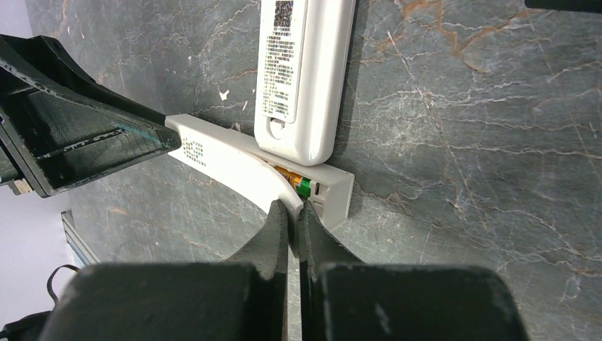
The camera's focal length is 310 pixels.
Query: How distant is the spot at pixel (123, 248) from the bar seen at (213, 145)?
Result: They're about 346 mm apart.
Query: How far is the bar seen at (213, 145) from me, looking through this camera?
Result: That's 190 mm.
Query: Camera-to-spot at pixel (495, 210) range?
Result: I'd estimate 120 mm.
Query: In three-dimensional space, how far apart are the spot at pixel (111, 29) and the spot at pixel (424, 261)?
Result: 345 mm or so.
Query: Can you tell if the spot at pixel (123, 248) is more than 200 mm away from the camera?
Result: Yes
Query: Work out how far the spot at pixel (576, 169) is from the camera's viewpoint.
Result: It's about 102 mm away.
Query: Am I right that the spot at pixel (111, 29) is closer to the camera than the spot at pixel (424, 261), or not?
Result: No
